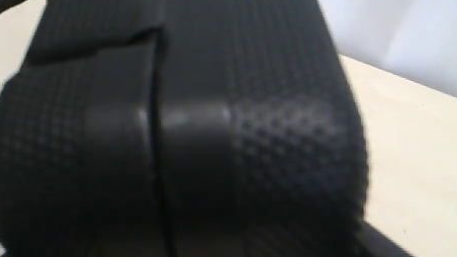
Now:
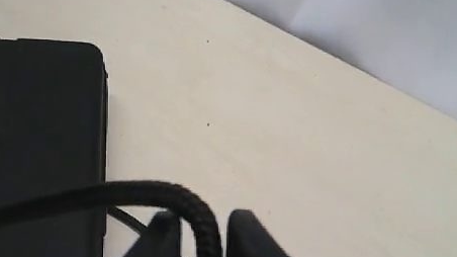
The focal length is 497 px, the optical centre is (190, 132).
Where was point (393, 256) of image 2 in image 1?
out of view
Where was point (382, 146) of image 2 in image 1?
out of view
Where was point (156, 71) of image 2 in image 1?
hidden
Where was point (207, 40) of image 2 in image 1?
hidden
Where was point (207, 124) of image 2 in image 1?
hidden
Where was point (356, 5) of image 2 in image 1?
out of view
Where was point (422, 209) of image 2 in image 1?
out of view
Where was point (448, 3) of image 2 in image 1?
out of view
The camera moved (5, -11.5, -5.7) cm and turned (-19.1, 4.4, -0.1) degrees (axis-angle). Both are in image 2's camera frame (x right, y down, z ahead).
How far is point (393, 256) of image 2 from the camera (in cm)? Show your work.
In image 1: out of view, so can't triangulate
Depth by eye: about 40.8 cm
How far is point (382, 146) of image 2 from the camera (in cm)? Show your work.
In image 1: out of view, so can't triangulate
Depth by eye: about 46.0 cm
